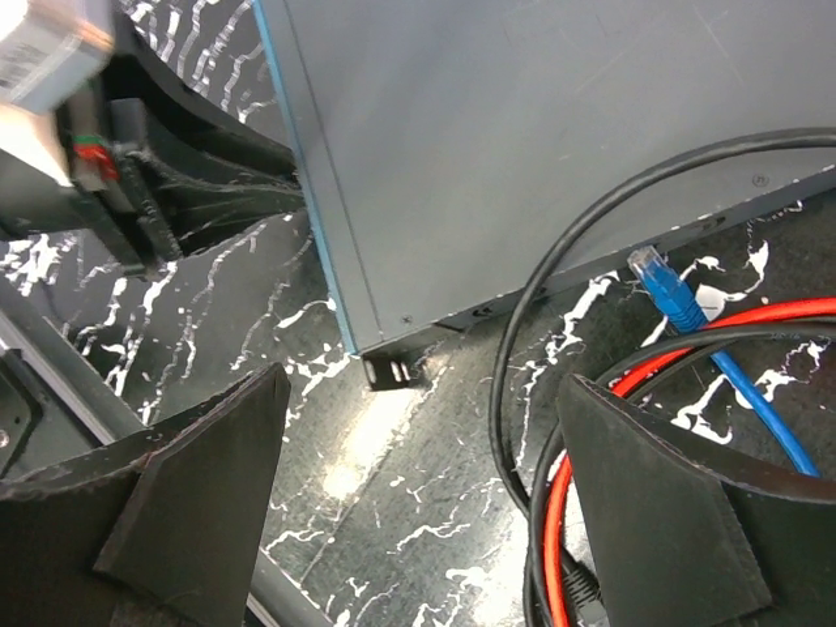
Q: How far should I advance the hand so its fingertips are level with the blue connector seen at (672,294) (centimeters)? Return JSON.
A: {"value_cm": 6}
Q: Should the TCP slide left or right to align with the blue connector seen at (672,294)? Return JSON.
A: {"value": "right"}
